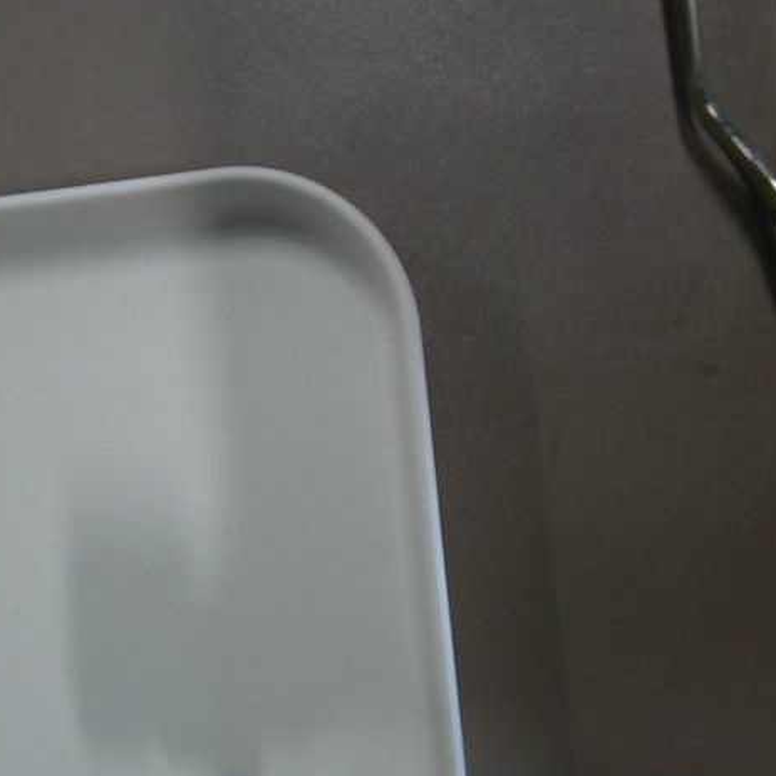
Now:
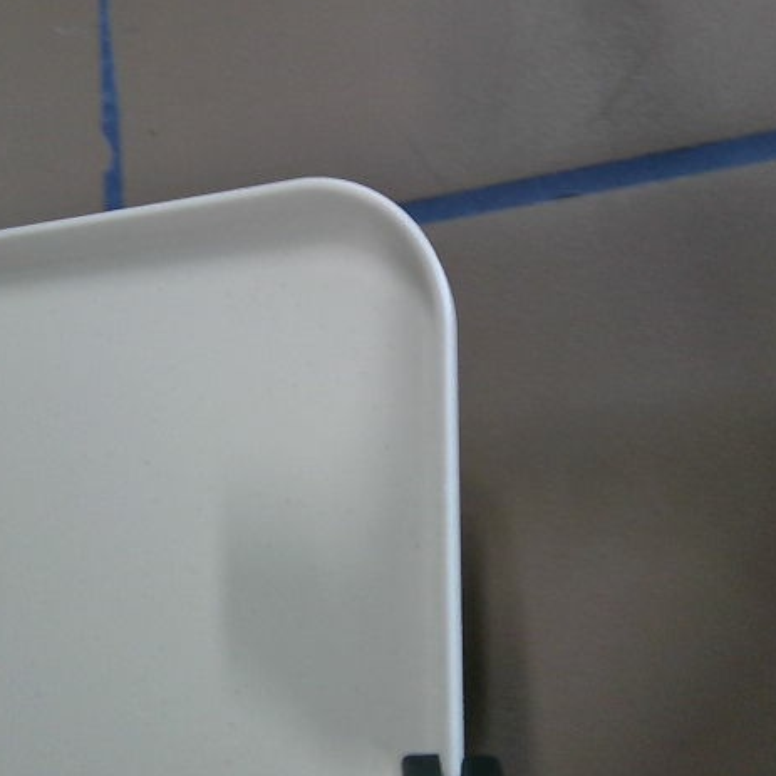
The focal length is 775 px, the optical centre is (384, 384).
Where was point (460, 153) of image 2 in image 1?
out of view
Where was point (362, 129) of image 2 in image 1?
out of view
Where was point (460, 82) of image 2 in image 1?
out of view
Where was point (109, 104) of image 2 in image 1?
out of view
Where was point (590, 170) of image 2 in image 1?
out of view
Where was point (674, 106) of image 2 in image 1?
out of view
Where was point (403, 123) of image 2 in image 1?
out of view
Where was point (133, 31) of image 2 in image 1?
out of view
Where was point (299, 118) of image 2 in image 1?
out of view
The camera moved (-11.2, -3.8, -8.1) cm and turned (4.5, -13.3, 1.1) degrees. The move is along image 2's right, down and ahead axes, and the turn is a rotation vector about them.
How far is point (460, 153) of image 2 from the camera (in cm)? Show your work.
Same point in image 1: out of view, so can't triangulate
Estimated depth: about 28.8 cm
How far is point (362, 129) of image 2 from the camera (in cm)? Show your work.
Same point in image 1: out of view, so can't triangulate
Estimated depth: about 30.1 cm
